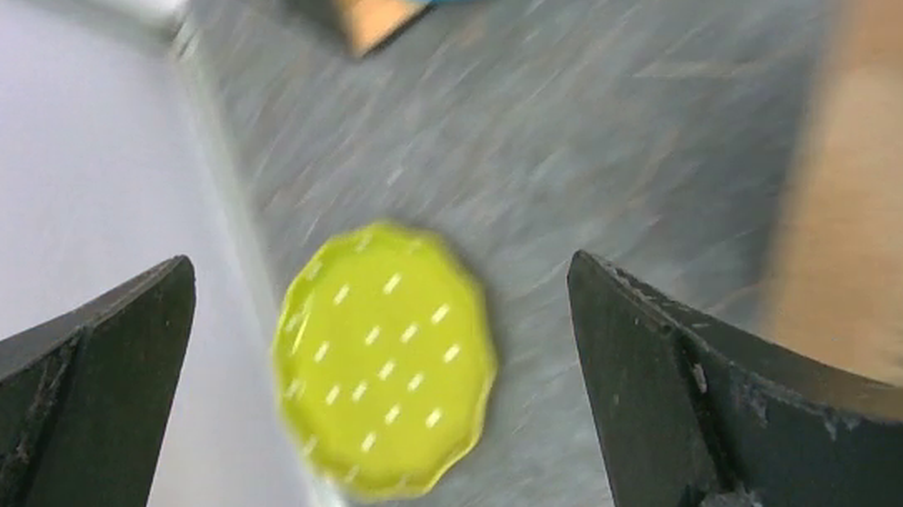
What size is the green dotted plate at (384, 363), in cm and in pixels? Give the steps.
Actual size ≈ 19.2 cm
Opposite edges: (359, 232), (409, 496)
Size in pixels = √((409 − 359)² + (496 − 232)²) = 269 px
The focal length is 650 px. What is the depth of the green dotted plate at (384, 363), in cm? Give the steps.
Depth = focal length × actual size ÷ size in pixels = 650 × 19.2 ÷ 269 = 46.4 cm
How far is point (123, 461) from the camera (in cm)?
10.9
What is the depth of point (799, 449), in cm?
6.6
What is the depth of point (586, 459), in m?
0.408
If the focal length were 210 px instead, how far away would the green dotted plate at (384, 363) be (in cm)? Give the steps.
Depth = focal length × actual size ÷ size in pixels = 210 × 19.2 ÷ 269 = 15.0 cm
